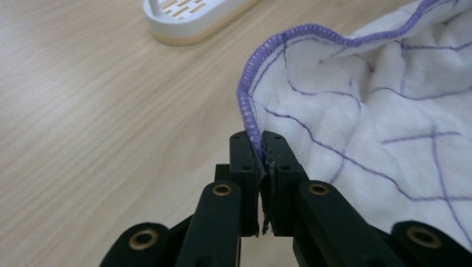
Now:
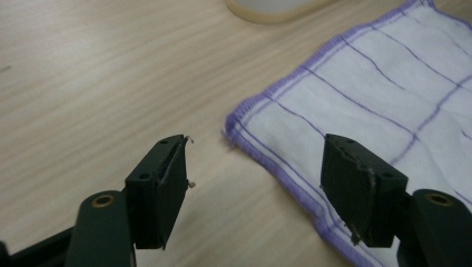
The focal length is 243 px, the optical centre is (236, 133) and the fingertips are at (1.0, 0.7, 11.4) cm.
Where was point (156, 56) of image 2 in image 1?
[96, 95]
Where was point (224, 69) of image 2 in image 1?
[156, 95]
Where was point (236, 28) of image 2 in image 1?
[162, 55]
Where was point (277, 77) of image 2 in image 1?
[203, 91]
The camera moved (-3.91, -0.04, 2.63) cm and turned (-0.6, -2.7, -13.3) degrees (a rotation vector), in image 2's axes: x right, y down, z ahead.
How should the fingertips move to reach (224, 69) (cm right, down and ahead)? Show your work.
Match in image 1: (156, 95)
Lens distortion: small
With the camera's turn undone = (156, 95) rotated by (0.6, 2.7, 13.3) degrees = (179, 77)
Disparity in x = 179 − 224 = -45 px
Pixels from centre = 179 − 236 = -57 px
Depth = (focal length × move right − pixels from centre × move ahead) ÷ disparity = (243 × (-3.91) − (-57) × 2.63) ÷ (-45) = (-950.13 − (-149.91)) ÷ (-45) = -800.22 ÷ (-45) = 17.8 cm
Right of the camera = (x − centre x) × depth ÷ focal length = (224 − 236) × 17.8 ÷ 243 = -0.9 cm
Down from the camera = (y − centre y) × depth ÷ focal length = (69 − 133) × 17.8 ÷ 243 = -4.7 cm
Offset = (right, down, depth) − fingertips = (-0.9, -4.7, 17.8) − (1.0, 0.7, 11.4) = (-1.9, -5.4, 6.4) cm
Between the fingers? no
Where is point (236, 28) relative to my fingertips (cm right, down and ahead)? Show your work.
Match in image 1: (162, 55)
Lens distortion: small
With the camera's turn undone = (162, 55) rotated by (0.6, 2.7, 13.3) degrees = (194, 40)
Disparity in x = 194 − 236 = -42 px
Pixels from centre = 194 − 236 = -42 px
Depth = (focal length × move right − pixels from centre × move ahead) ÷ disparity = (243 × (-3.91) − (-42) × 2.63) ÷ (-42) = (-950.13 − (-110.46)) ÷ (-42) = -839.67 ÷ (-42) = 20.0 cm
Right of the camera ≈ 0.0 cm
Down from the camera ≈ -8.8 cm
Offset = (right, down, depth) − fingertips = (0.0, -8.8, 20.0) − (1.0, 0.7, 11.4) = (-1.0, -9.5, 8.6) cm
Between the fingers? no
